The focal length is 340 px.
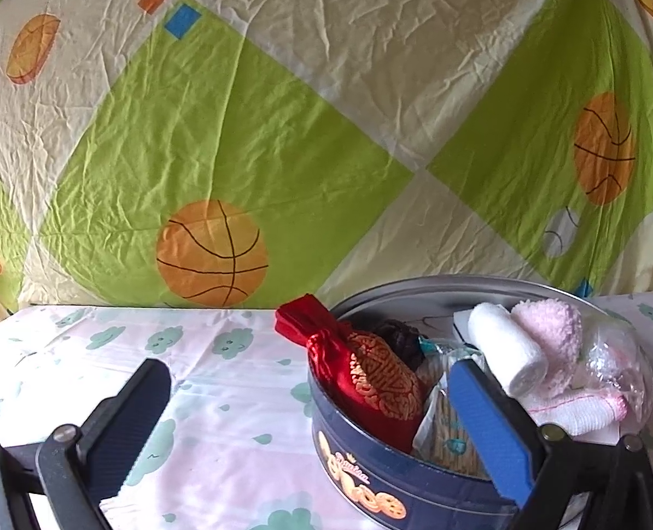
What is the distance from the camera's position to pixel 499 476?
68mm

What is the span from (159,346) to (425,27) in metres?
0.48

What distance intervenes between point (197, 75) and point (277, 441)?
1.227 ft

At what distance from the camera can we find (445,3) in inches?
11.01

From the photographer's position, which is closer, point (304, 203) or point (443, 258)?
point (304, 203)

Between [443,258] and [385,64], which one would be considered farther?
[443,258]

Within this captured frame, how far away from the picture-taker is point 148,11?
0.28 meters

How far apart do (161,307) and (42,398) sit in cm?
23.2

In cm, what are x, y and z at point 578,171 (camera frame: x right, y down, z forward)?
(34.4, -12.5, 34.6)

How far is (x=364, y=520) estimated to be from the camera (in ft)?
0.50

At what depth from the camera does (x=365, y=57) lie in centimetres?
30.6

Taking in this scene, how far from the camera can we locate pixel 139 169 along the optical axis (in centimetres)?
34.8

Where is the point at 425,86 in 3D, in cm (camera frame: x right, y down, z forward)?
(11.1, -19.5, 31.9)

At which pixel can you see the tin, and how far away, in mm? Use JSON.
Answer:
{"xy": [373, 472], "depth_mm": 141}

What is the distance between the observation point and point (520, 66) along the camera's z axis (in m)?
0.30

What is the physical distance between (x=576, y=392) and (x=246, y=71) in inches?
16.60

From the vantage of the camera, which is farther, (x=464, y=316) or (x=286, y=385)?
(x=464, y=316)

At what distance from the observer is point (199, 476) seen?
7.19 inches
